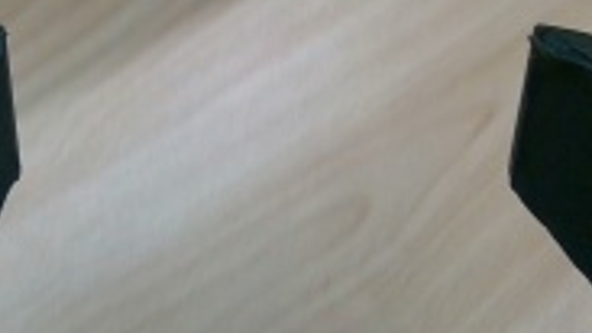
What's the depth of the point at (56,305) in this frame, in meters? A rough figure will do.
0.16 meters
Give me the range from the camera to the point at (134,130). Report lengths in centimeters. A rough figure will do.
19 centimeters
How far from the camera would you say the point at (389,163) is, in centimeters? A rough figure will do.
19 centimeters
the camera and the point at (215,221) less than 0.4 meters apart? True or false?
true
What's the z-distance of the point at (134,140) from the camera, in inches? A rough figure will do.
7 inches
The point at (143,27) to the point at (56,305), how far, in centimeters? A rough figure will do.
9 centimeters
